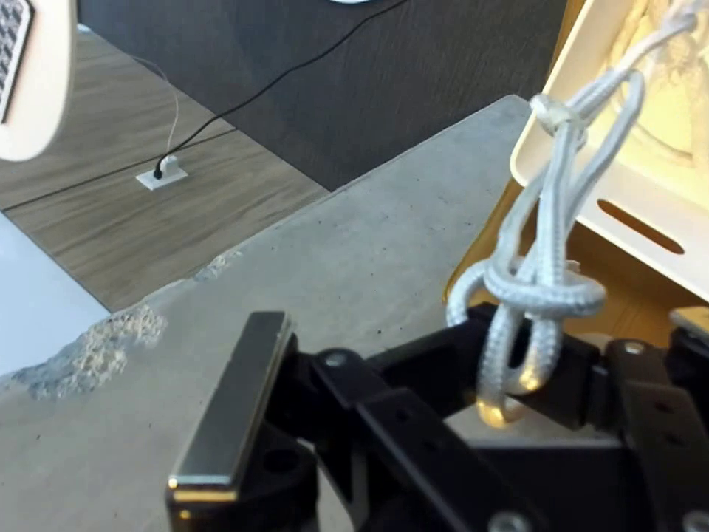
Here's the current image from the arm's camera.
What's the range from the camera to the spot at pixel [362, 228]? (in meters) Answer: Roughly 0.886 meters.
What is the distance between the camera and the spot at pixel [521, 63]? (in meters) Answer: Somewhere near 1.451 meters.
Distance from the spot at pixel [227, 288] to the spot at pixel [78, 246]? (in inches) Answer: I get 44.2 inches.
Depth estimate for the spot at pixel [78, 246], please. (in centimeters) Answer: 164.0 centimeters from the camera.
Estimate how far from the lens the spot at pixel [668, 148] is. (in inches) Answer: Roughly 23.7 inches.
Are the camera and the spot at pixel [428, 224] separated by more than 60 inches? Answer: No
